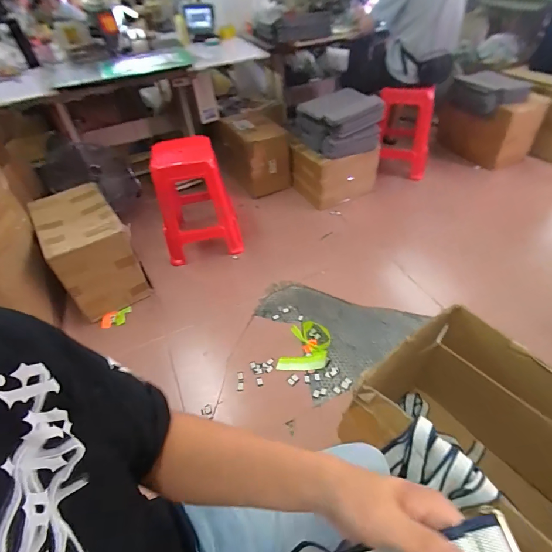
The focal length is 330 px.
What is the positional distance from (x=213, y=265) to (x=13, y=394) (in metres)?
1.607

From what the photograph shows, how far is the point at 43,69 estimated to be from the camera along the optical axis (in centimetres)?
177.2

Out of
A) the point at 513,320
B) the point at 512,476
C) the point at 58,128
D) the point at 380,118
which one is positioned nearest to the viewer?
the point at 512,476

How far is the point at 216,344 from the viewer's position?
1.415 meters

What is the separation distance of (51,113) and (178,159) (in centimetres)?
134.8

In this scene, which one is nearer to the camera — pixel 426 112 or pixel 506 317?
pixel 506 317

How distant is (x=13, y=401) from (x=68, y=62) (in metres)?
2.243

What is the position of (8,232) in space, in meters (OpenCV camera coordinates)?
(-1.034, -0.167, 1.272)

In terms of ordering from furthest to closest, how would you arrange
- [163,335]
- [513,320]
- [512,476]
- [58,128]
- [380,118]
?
[58,128] → [380,118] → [513,320] → [163,335] → [512,476]

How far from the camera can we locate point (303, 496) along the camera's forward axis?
1.016 feet

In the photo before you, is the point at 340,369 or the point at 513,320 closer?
the point at 340,369

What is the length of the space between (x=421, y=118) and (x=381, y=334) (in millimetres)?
1370

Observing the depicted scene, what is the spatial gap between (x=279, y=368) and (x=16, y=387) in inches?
45.30

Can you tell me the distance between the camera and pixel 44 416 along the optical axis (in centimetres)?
23.9

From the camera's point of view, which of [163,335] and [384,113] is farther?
[384,113]

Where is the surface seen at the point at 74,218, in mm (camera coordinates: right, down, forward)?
(-911, -258, 1484)

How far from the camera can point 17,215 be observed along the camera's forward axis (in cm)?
131.9

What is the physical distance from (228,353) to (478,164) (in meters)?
2.112

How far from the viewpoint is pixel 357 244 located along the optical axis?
6.698 ft

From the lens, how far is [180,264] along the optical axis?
1.761 m

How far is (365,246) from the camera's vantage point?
6.636 ft

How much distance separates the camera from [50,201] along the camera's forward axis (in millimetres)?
1554

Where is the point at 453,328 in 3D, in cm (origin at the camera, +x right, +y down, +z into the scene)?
(49.8, 14.7, 92.4)
